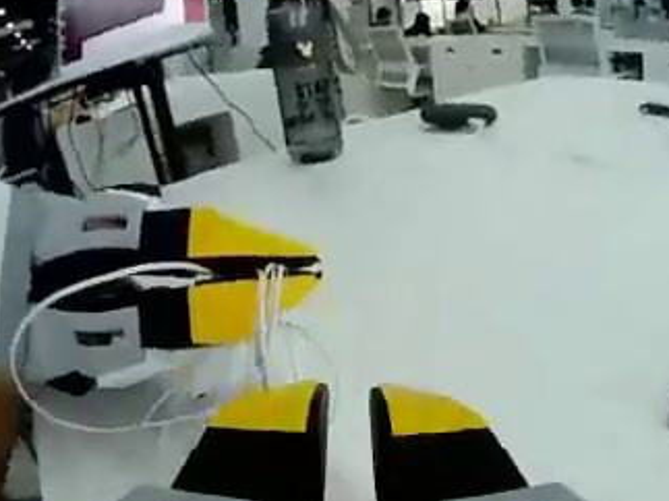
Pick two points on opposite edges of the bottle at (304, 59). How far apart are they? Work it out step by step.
True size ≈ 7.2 cm
Edges: (272, 63), (334, 57)
Size in pixels = sqrt((334 - 272)^2 + (63 - 57)^2) = 62 px
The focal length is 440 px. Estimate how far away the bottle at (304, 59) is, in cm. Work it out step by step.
Distance = focal length * true size / size in pixels = 440 * 7.2 / 62 = 51.1 cm
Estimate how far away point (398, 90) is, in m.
3.368
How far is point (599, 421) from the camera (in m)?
0.133
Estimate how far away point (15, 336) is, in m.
0.131
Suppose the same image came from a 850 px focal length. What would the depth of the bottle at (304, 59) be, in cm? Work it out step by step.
Distance = focal length * true size / size in pixels = 850 * 7.2 / 62 = 98.7 cm
